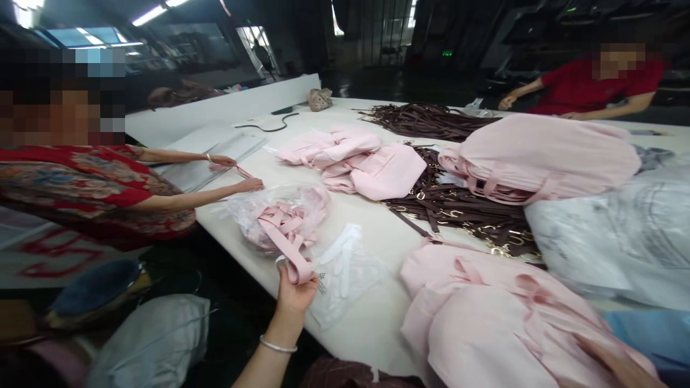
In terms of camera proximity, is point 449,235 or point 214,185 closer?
point 449,235

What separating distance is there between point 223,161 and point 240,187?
1.047 feet

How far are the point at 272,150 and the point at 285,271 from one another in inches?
34.81

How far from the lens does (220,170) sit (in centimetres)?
91.2

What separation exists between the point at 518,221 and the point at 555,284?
229 mm

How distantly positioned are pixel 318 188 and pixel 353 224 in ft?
0.73

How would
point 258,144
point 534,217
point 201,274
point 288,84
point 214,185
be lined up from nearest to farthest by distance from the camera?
point 534,217
point 214,185
point 258,144
point 201,274
point 288,84

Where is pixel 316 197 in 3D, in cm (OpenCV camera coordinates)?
(-8.8, 4.7, 60.7)

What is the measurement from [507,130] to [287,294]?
796mm

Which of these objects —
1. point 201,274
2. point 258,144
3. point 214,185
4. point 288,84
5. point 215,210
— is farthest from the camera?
point 288,84

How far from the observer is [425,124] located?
100.6 cm

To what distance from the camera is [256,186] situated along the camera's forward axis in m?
0.75

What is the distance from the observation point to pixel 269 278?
50.2cm

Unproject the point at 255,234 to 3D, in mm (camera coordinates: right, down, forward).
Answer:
(-252, 187, 489)

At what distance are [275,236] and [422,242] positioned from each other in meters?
0.45

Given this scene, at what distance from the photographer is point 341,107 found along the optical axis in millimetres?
1575

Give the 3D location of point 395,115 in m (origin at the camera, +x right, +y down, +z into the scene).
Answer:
(0.382, -0.656, 1.145)

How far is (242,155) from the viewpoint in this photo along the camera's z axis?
1051mm

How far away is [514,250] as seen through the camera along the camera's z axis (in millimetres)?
490

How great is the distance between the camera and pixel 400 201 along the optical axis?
63.6 centimetres

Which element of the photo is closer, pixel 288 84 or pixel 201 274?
pixel 201 274

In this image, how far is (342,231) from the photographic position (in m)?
0.58

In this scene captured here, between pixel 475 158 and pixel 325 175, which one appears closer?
pixel 475 158
